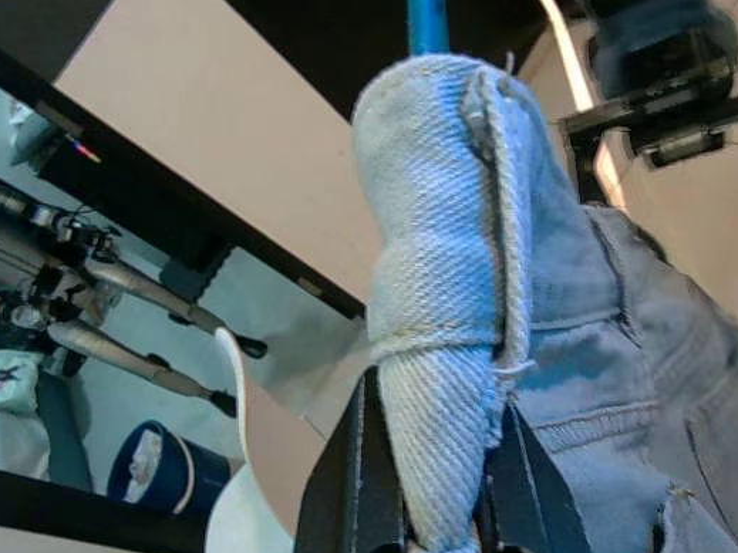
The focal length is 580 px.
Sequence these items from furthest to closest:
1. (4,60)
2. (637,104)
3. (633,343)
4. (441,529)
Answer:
1. (4,60)
2. (637,104)
3. (633,343)
4. (441,529)

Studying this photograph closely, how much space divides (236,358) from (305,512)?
719mm

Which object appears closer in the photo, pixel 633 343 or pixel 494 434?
pixel 494 434

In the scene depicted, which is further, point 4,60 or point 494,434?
point 4,60

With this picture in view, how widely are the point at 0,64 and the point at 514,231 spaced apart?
1107 mm

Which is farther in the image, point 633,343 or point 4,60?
point 4,60

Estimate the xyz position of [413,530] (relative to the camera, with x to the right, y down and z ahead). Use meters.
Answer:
(0.005, 0.031, 0.069)

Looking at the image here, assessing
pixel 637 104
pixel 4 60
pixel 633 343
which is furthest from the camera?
pixel 4 60

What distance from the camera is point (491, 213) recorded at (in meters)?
0.08

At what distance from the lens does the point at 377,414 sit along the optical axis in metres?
0.08

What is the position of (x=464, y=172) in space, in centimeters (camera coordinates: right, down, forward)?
(1.3, -1.4, 7.6)

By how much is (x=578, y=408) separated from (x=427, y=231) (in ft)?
0.24

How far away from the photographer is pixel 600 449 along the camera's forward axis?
0.400 feet

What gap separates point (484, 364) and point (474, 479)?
0.046ft

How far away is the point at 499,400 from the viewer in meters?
0.07

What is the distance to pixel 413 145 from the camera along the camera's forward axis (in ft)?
0.25

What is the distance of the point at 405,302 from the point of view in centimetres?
7.1

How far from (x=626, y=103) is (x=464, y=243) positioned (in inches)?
9.05

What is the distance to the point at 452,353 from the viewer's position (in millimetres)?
70

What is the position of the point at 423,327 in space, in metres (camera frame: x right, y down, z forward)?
(0.007, 0.006, 0.070)

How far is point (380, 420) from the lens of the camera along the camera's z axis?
8.1 centimetres

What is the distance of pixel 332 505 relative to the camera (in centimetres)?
7.2

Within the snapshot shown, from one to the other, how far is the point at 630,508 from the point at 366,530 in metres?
0.07
